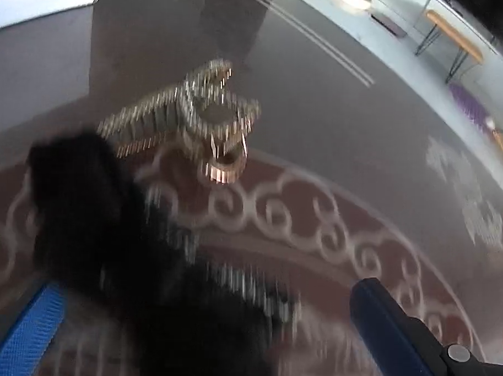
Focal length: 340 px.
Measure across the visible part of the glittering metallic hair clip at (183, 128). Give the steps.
Physical size ≈ 5.1 cm
Opposite edges: (161, 88), (213, 183)
Size in the image = √((213 − 161)² + (183 − 88)²) = 108 px
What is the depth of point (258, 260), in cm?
14.3
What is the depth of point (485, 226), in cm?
20.7
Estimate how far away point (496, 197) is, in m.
0.239
